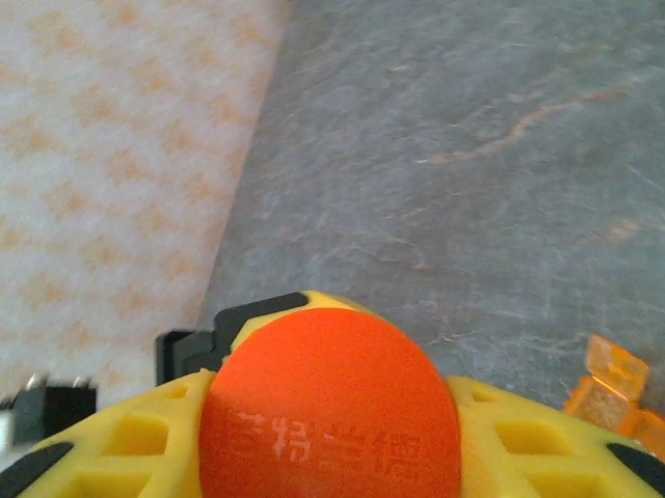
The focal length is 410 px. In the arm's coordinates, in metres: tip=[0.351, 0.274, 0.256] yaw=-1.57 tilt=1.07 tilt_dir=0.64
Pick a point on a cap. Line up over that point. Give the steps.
Cap: at (329, 405)
Where the gripper would land: (611, 387)
Offset right in the image: about 0.015 m (measured parallel to the ground, though from here the point appears left of the landing spot)
Offset up in the image: about -0.001 m
Image right, in the arm's axes = (cos(yaw), sin(yaw)) = (cos(-1.57), sin(-1.57)) = (0.001, -1.000)
Image up, in the arm's axes = (-sin(yaw), cos(yaw)) = (1.000, 0.001)
Move = offset right * image right + offset up * image up = 0.015 * (0.001, -1.000) + (-0.001) * (1.000, 0.001) = (-0.001, -0.015) m
Goal = tip + move = (0.351, 0.274) + (-0.001, -0.015) = (0.350, 0.259) m
Length of the move = sqrt((-0.001)^2 + (-0.015)^2) = 0.015 m
Lined up already (within 0.02 m)? 0.015 < 0.02, so yes
